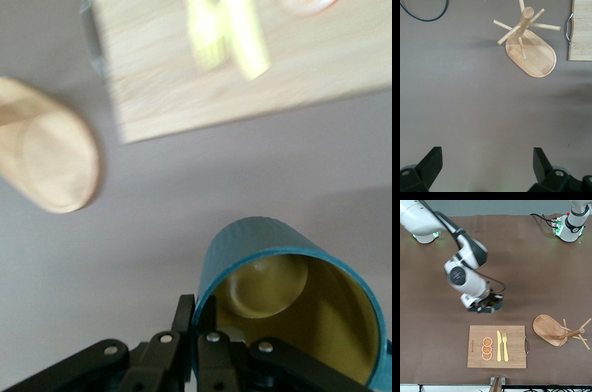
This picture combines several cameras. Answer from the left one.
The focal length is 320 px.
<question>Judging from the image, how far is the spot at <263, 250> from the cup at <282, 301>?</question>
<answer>9.5 cm</answer>
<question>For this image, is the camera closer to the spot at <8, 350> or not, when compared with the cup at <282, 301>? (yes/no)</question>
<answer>no</answer>
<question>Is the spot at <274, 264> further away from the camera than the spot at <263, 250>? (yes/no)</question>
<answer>yes</answer>
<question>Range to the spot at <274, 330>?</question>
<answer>19.9 cm</answer>
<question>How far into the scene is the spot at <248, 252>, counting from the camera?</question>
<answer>13.5 cm</answer>
